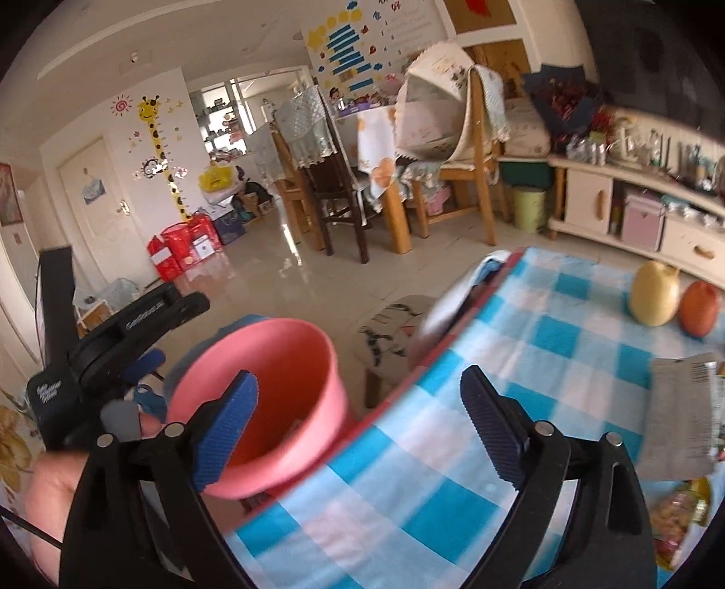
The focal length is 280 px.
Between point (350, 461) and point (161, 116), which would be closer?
point (350, 461)

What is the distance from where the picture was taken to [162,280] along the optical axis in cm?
253.2

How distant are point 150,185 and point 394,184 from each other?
8.945 ft

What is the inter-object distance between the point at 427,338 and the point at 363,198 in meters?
1.151

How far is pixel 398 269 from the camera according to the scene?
53.30 inches

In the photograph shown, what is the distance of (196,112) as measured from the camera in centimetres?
277.7

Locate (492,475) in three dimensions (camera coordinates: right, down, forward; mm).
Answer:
(106, 142, 167)

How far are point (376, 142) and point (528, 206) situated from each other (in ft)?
2.818

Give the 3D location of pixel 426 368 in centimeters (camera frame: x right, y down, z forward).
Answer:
(7.0, 7.4, 27.2)

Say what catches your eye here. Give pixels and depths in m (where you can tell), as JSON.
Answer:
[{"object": "grey printed wrapper", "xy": [680, 422]}, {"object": "orange fruit", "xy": [700, 308]}, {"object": "snack packet", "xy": [680, 512]}, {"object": "table", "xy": [567, 326], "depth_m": 0.259}, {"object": "yellow pear", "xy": [655, 295]}]

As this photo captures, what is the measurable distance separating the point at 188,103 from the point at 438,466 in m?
3.693

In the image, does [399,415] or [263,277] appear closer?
[399,415]

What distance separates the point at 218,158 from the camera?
2.648 metres

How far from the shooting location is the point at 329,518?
0.170 m

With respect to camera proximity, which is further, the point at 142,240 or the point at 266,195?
the point at 266,195

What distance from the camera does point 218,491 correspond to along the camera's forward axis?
16.0 cm

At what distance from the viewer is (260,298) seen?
154.0 centimetres

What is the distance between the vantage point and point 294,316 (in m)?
1.292
